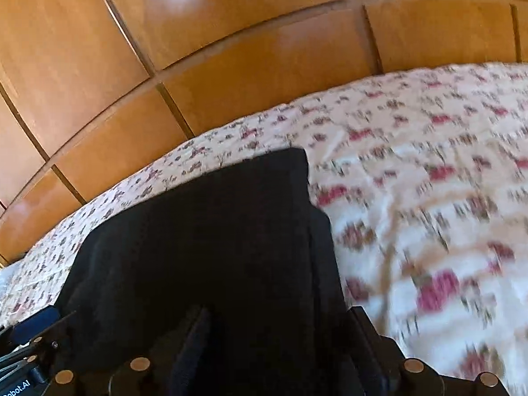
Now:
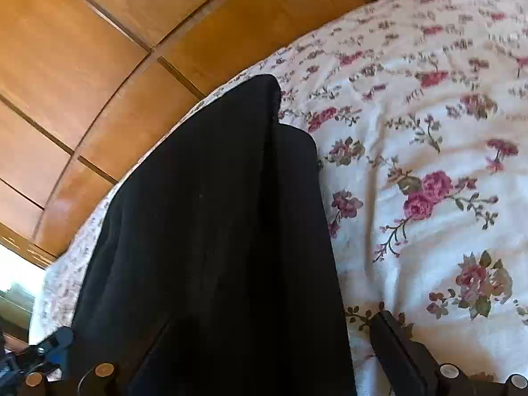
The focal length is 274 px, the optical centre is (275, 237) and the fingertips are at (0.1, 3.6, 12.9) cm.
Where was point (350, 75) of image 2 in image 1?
[360, 153]
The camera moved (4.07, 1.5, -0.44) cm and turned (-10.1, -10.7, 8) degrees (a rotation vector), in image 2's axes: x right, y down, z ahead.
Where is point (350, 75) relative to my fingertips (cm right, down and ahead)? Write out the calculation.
In image 1: (360, 153)
Lens distortion: too large to triangulate
Depth: about 21.7 cm
Right of the camera: about 7.0 cm
Down from the camera: about -15.2 cm
From the fingertips = (right, down, depth) - fingertips = (7.0, -15.2, 21.7) - (0.1, 3.6, 12.9) = (6.9, -18.8, 8.8) cm
Would the fingertips close on that exact spot? no
